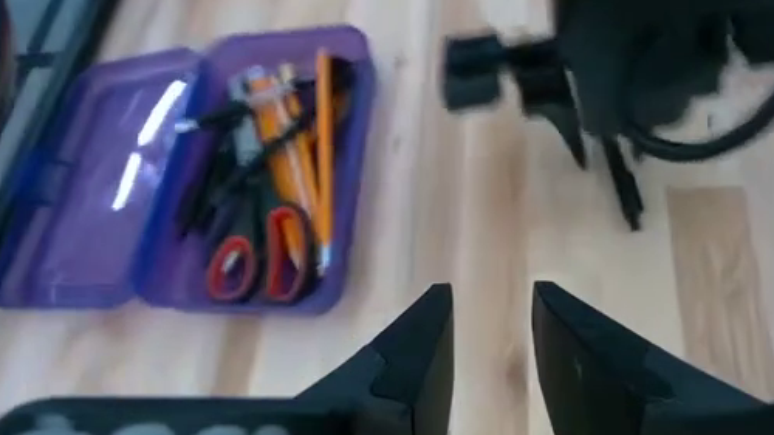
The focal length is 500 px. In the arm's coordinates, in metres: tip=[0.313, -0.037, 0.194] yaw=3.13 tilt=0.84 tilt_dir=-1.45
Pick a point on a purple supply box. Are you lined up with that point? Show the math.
Purple supply box: pixel (95, 251)
Where the gripper would land, going straight down: (520, 413)
Error right in the image ≈ -0.311 m
Error up in the image ≈ 0.117 m
Image right, in the arm's axes = (cos(yaw), sin(yaw)) = (cos(3.13), sin(3.13)) = (-1.000, 0.012)
Image up, in the arm's axes = (-sin(yaw), cos(yaw)) = (-0.012, -1.000)
Move = error right × image right + error up × image up = -0.311 × (-1.000, 0.012) + 0.117 × (-0.012, -1.000) = (0.310, -0.121) m
New position = tip + move = (0.313, -0.037) + (0.310, -0.121) = (0.623, -0.158) m
Distance to move = √(0.310² + (-0.121)²) = 0.333 m
Lined up (within 0.02 m)? 0.333 ≥ 0.02, so no
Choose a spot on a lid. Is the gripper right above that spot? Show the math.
Lid: pixel (95, 167)
Where the gripper would land, going straight down: (520, 413)
Error right in the image ≈ -0.336 m
Error up in the image ≈ 0.193 m
Image right, in the arm's axes = (cos(yaw), sin(yaw)) = (cos(3.13), sin(3.13)) = (-1.000, 0.012)
Image up, in the arm's axes = (-sin(yaw), cos(yaw)) = (-0.012, -1.000)
Move = error right × image right + error up × image up = -0.336 × (-1.000, 0.012) + 0.193 × (-0.012, -1.000) = (0.334, -0.197) m
New position = tip + move = (0.313, -0.037) + (0.334, -0.197) = (0.647, -0.234) m
Distance to move = √(0.334² + (-0.197)²) = 0.388 m
Lined up (within 0.02 m)? 0.388 ≥ 0.02, so no
